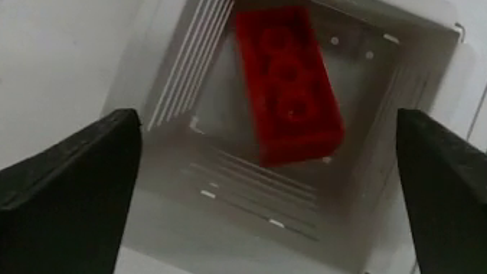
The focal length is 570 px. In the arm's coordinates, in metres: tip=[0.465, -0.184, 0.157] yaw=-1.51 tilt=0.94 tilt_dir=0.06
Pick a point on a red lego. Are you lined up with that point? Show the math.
Red lego: at (293, 103)
Spot straight below the gripper: (271, 111)
Error right in the image ≈ 0.008 m
Error up in the image ≈ 0.004 m
Image right, in the arm's axes = (cos(yaw), sin(yaw)) = (cos(-1.51), sin(-1.51)) = (0.061, -0.998)
Image up, in the arm's axes = (-sin(yaw), cos(yaw)) = (0.998, 0.061)
Move = error right × image right + error up × image up = 0.008 × (0.061, -0.998) + 0.004 × (0.998, 0.061) = (0.004, -0.008) m
New position = tip + move = (0.465, -0.184) + (0.004, -0.008) = (0.469, -0.192) m
Distance to move = √(0.004² + (-0.008)²) = 0.009 m
Lined up (within 0.02 m)? 0.009 < 0.02, so yes
